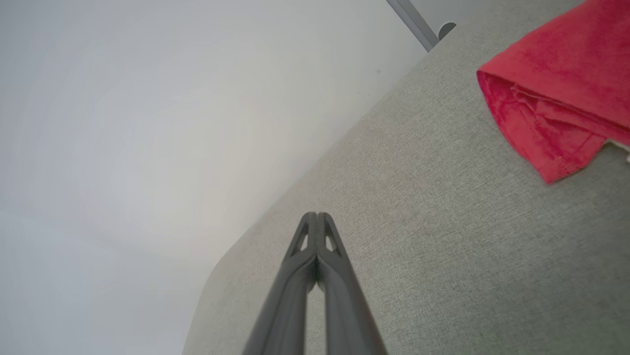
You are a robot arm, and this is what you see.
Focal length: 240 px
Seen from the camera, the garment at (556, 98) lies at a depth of 5.6 inches.
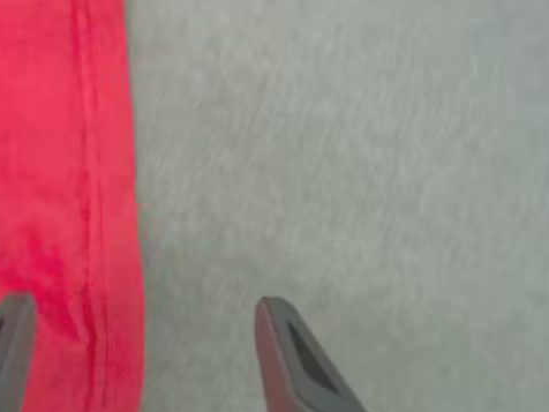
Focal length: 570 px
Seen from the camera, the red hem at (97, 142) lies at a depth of 7.1 inches.
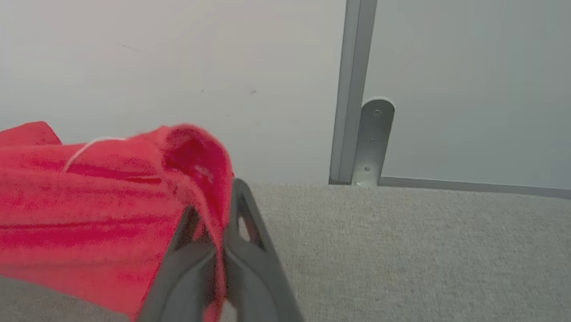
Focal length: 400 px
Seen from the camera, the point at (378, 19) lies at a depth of 19.8 inches.
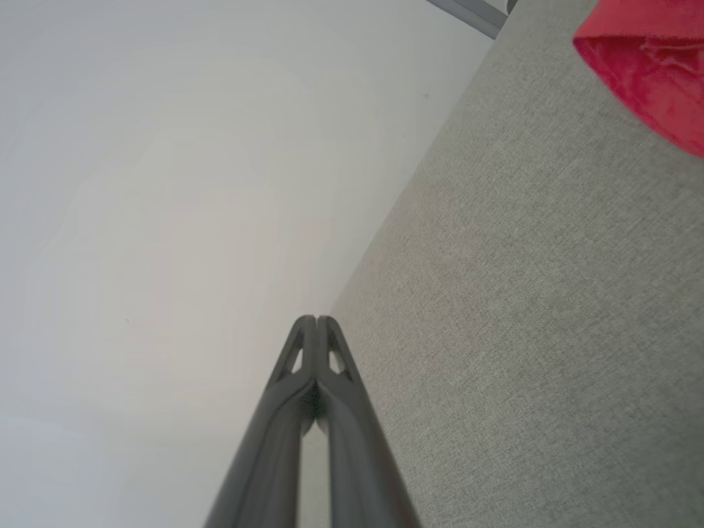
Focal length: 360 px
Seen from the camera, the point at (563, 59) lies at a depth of 9.2 inches.
